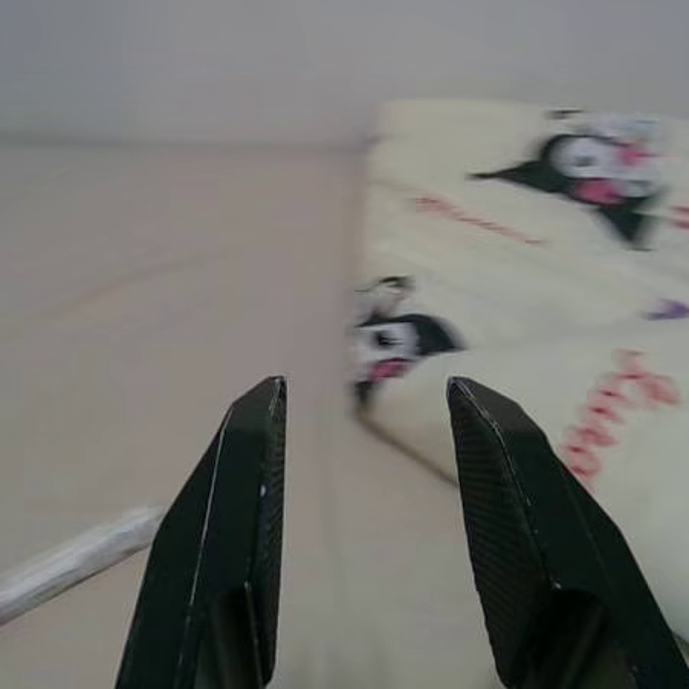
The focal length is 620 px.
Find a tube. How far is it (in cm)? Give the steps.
Position in the image: (60, 570)
Edge pixels: (48, 555), (67, 590)
Size in pixels = √((67 - 48)² + (590 - 555)²) = 40 px
Physical size ≈ 2.7 cm
Depth = focal length × physical size / size in pixels = 620 × 2.7 / 40 = 41.9 cm
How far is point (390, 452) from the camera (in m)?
0.506
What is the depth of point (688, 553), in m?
0.365
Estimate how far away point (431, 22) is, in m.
0.809
